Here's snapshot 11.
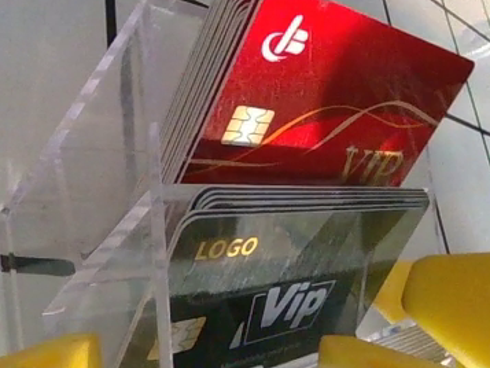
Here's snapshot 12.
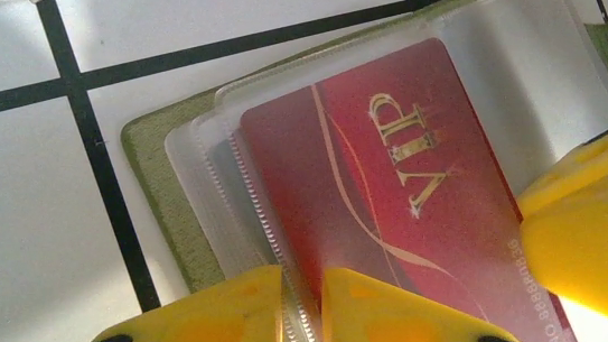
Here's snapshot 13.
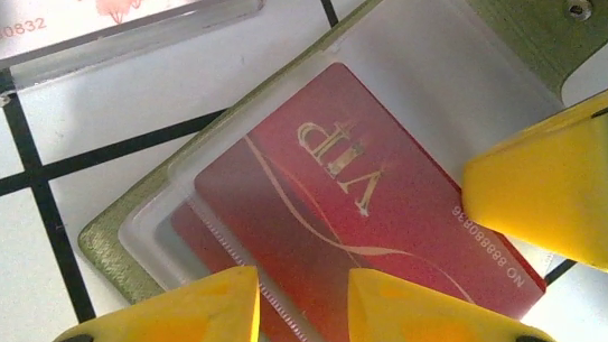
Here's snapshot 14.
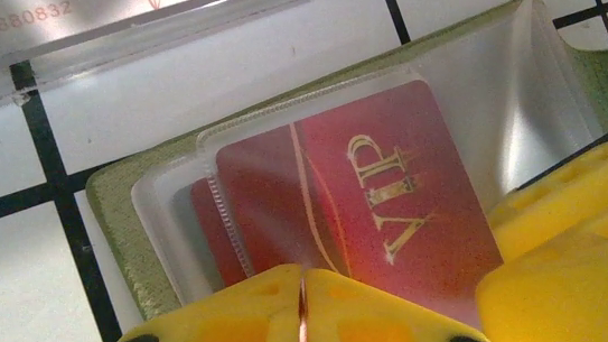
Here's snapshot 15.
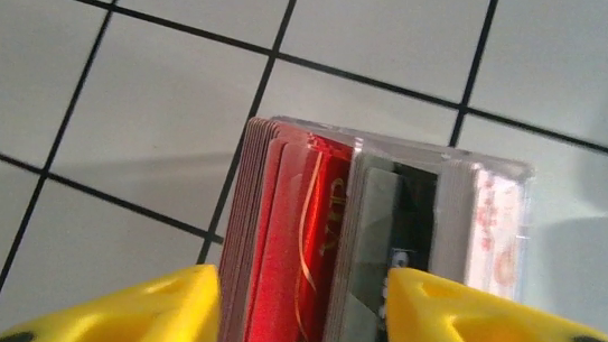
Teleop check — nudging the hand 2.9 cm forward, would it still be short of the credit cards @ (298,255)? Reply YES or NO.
YES.
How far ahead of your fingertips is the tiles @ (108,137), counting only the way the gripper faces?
14.3 cm.
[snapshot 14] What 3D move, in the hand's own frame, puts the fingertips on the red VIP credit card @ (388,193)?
2.0 cm right, 1.3 cm up, 1.7 cm forward.
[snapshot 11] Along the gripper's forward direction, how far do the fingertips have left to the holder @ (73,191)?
5.2 cm.
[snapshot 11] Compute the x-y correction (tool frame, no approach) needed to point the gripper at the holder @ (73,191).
3.4 cm left, 0.4 cm up.
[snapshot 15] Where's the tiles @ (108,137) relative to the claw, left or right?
Left.
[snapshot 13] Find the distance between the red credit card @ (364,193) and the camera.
11.8 cm.
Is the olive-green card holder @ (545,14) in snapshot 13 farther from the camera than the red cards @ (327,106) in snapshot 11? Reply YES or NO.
YES.
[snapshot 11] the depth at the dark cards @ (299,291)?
12.4 cm.
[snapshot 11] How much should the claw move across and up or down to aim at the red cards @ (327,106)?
2.5 cm right, 3.2 cm up.
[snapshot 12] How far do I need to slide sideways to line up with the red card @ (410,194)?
2.5 cm right.
